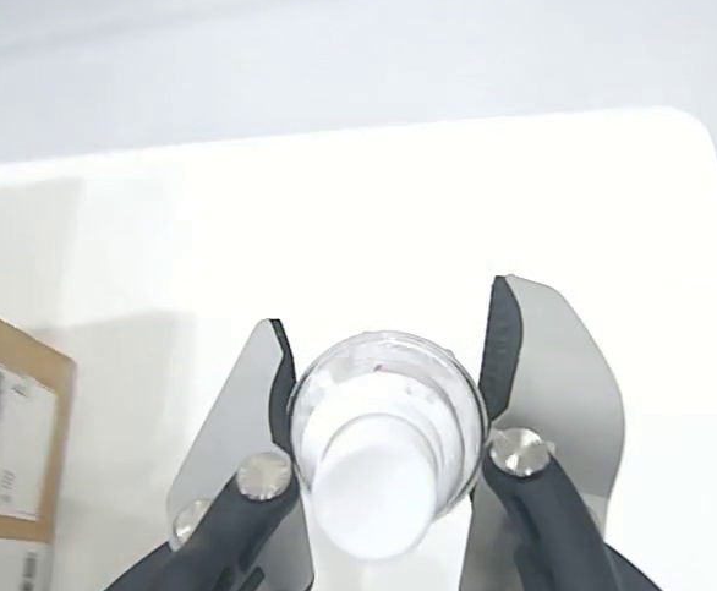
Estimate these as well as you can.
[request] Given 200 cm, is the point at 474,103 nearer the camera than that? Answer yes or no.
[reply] yes
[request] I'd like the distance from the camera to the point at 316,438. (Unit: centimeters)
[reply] 9.7 cm
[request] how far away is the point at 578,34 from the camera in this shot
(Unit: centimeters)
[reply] 122.3 cm
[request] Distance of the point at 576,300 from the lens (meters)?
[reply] 0.338 m
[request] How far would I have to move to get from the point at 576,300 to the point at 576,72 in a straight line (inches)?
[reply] 40.0 in
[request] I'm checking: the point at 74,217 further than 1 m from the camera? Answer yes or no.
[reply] no
